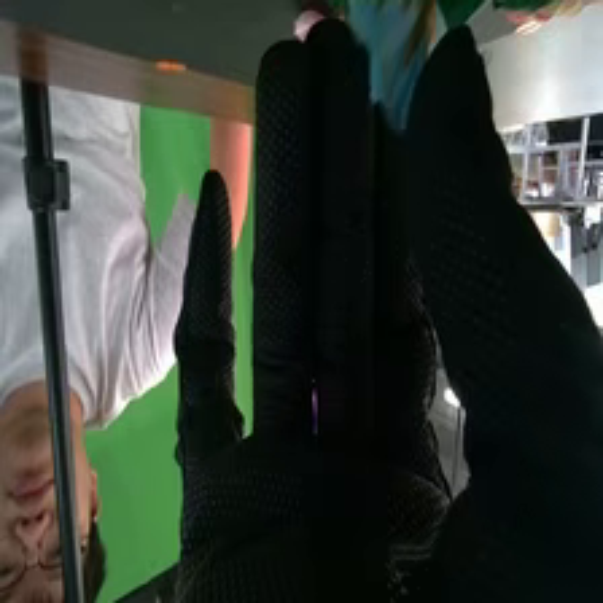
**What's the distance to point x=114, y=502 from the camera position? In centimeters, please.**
about 122.1 cm

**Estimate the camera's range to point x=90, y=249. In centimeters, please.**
about 55.4 cm

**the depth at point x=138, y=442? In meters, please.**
about 1.249 m

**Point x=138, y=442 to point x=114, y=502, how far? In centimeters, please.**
about 15.6 cm

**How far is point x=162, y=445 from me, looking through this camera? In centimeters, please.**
about 131.1 cm

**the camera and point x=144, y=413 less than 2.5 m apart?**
yes

